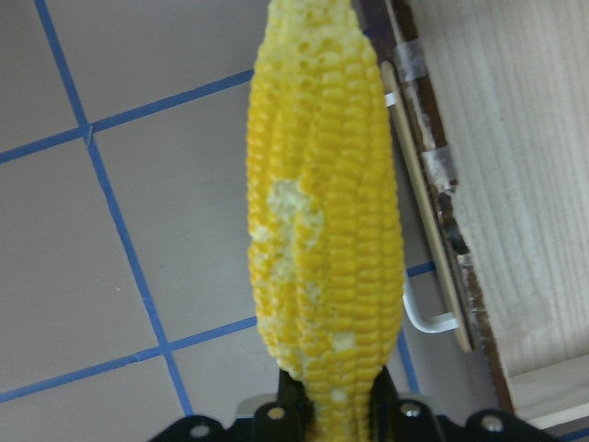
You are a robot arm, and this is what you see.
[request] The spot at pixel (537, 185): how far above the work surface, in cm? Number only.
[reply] 12.3
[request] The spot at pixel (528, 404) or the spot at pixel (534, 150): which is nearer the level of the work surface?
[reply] spot at pixel (534, 150)
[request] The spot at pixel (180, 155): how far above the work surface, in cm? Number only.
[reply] 0.0
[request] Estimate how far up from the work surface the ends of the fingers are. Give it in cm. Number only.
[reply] 28.4
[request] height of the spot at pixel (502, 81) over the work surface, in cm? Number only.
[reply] 12.4
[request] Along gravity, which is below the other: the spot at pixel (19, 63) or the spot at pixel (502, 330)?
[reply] spot at pixel (19, 63)
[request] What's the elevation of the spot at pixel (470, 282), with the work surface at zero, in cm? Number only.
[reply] 18.8
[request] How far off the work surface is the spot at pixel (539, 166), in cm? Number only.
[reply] 12.3
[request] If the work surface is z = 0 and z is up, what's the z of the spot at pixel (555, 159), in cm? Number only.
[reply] 12.3
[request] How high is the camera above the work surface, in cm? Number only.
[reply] 43.5
